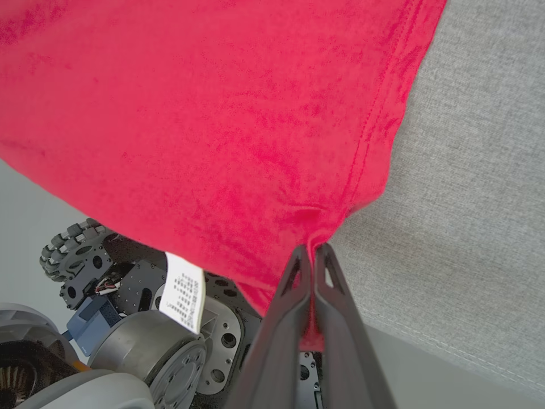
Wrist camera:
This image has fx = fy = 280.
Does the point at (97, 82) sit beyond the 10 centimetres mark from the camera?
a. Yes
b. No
a
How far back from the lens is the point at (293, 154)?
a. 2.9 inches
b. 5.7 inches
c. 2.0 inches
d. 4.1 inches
b
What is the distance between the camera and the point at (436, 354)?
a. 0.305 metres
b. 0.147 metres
b
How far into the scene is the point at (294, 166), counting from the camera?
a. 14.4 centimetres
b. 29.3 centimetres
a
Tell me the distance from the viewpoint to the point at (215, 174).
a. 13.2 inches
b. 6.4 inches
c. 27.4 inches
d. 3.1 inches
b
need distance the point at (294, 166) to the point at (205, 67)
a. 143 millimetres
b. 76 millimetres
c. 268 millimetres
b
